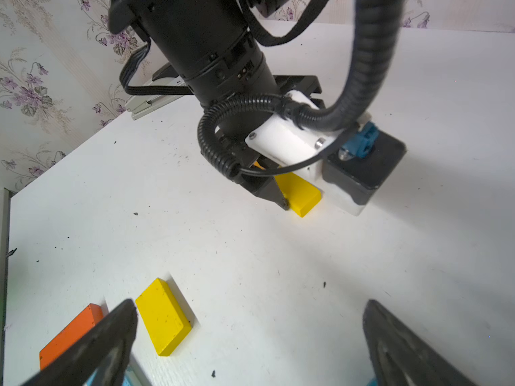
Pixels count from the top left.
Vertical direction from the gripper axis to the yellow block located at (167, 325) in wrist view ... down
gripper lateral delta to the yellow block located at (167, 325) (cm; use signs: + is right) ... -7.1
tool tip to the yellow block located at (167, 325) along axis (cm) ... 6.7
